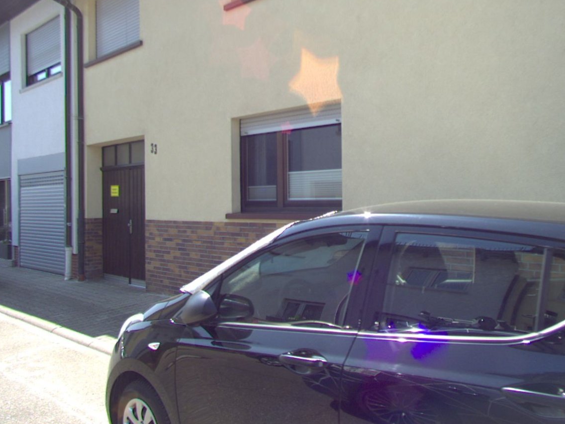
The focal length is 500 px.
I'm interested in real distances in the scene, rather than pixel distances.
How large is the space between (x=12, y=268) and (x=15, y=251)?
16.1 inches

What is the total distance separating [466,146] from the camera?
444 centimetres

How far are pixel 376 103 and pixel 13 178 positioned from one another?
34.3ft

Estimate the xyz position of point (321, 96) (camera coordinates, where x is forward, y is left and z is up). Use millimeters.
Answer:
(5631, -447, 1285)

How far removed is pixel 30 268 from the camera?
1179 centimetres

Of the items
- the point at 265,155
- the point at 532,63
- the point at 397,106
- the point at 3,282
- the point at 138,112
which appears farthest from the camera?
the point at 3,282

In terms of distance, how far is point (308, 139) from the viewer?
10.7 m

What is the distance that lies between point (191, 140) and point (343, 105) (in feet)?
8.80

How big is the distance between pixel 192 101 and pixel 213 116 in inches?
23.8

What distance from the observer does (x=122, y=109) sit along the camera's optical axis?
8.75 metres

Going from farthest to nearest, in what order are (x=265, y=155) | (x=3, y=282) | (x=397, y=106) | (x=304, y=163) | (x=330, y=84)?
(x=3, y=282)
(x=304, y=163)
(x=265, y=155)
(x=330, y=84)
(x=397, y=106)

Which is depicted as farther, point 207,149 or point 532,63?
point 207,149

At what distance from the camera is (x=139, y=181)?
9.02m

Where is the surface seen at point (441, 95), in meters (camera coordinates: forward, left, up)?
(4.59, -1.52, 1.07)

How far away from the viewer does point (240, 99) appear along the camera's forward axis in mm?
6597

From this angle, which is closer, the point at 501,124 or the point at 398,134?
the point at 501,124

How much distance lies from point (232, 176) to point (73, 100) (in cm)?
508

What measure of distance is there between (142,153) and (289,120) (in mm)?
3607

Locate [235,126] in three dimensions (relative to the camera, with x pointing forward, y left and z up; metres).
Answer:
(6.80, 0.63, 1.14)

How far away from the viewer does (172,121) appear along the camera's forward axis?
25.3 feet

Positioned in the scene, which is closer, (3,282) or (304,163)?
(304,163)

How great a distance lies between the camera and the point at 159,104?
7949 millimetres

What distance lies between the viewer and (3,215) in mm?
13556
